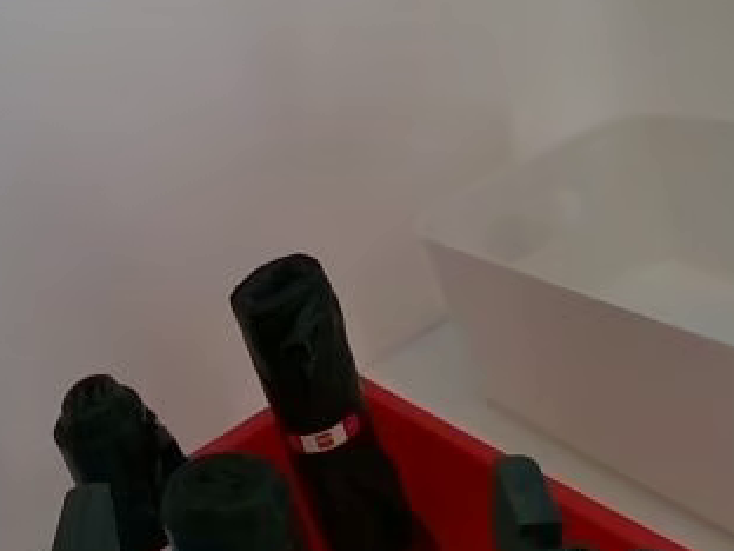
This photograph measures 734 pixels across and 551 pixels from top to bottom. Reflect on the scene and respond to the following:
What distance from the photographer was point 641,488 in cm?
47.5

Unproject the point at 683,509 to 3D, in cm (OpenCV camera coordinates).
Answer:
(14.5, 10.7, 45.7)

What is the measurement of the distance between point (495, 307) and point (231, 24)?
217 mm

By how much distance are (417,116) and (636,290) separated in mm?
181

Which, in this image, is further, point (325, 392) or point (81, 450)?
point (325, 392)

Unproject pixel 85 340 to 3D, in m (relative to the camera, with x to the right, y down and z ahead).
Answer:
(-0.160, 0.037, 0.518)

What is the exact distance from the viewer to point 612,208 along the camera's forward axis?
2.041 feet

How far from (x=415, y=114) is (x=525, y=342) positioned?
0.627 feet

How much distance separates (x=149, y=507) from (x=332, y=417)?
9.2 cm

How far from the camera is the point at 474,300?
512mm

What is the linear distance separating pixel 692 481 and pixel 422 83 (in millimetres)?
296

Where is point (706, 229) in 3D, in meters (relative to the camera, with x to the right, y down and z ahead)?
(0.211, -0.030, 0.604)

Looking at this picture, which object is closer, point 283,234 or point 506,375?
point 506,375

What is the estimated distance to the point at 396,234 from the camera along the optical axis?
2.057 ft

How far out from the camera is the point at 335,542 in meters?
0.454

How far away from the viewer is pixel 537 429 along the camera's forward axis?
0.531 m

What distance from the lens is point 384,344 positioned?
0.645m

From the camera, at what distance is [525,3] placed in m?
0.643

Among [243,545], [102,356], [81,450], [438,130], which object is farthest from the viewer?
[438,130]

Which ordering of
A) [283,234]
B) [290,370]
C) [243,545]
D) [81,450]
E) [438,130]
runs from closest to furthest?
[243,545]
[81,450]
[290,370]
[283,234]
[438,130]

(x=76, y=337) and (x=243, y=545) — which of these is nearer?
(x=243, y=545)

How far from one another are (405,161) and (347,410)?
9.51 inches

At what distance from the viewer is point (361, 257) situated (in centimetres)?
61.6
